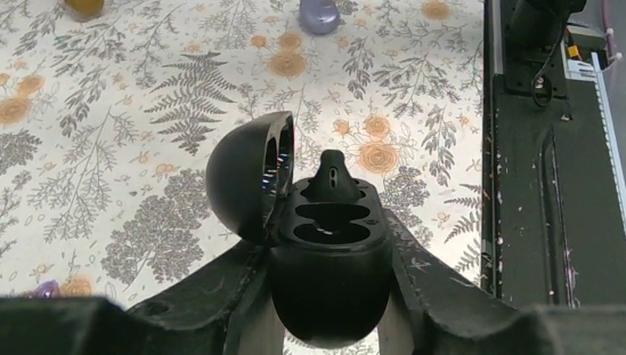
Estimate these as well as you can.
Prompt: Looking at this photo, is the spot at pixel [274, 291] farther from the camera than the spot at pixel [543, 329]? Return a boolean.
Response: true

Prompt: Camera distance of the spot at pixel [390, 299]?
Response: 3.9 inches

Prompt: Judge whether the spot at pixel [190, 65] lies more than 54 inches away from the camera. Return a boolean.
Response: false

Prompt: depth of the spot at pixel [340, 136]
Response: 20.8 inches

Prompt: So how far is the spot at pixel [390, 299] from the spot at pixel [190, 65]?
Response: 21.5 inches

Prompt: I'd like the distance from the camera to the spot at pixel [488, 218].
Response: 18.7 inches

